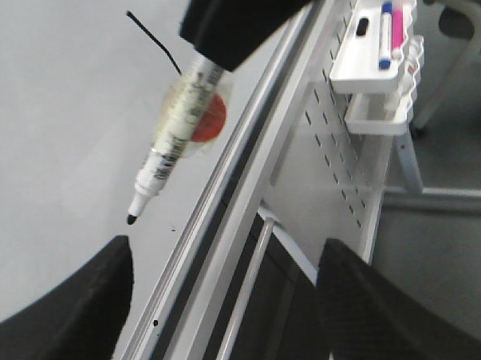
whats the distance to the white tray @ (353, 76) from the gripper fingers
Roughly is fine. I estimate 44 centimeters.
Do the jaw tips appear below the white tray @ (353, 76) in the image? Yes.
